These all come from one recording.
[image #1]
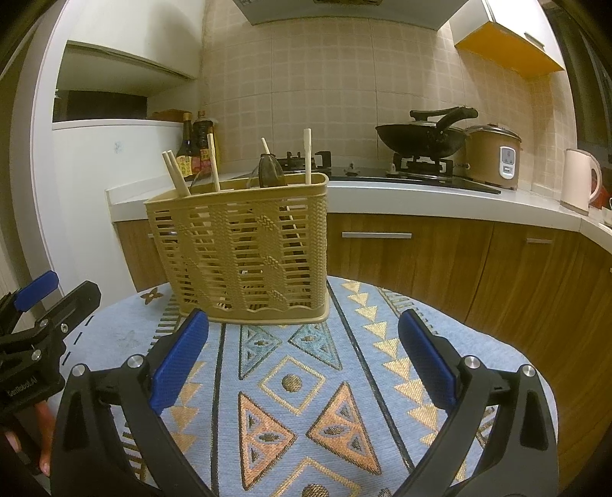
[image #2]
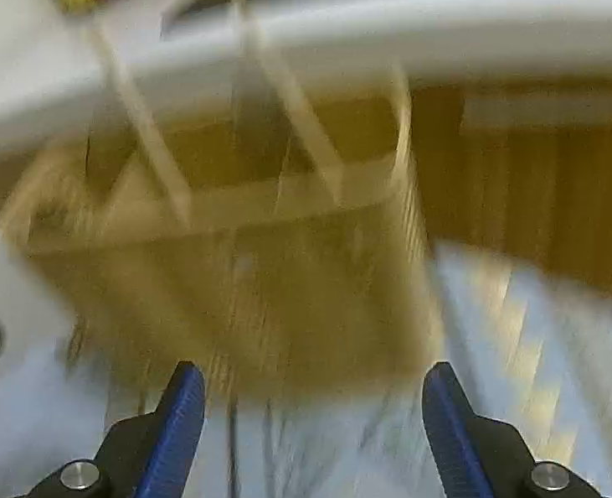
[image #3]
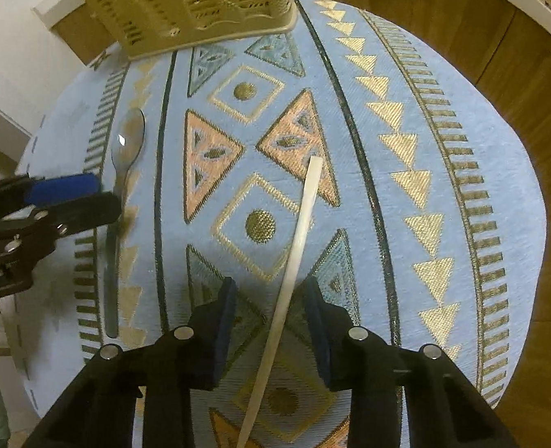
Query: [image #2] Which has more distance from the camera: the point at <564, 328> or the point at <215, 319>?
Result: The point at <564, 328>.
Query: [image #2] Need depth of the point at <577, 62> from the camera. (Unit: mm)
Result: 342 mm.
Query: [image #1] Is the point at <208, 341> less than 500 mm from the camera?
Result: Yep.
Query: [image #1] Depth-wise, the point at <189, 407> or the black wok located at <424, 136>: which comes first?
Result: The point at <189, 407>.
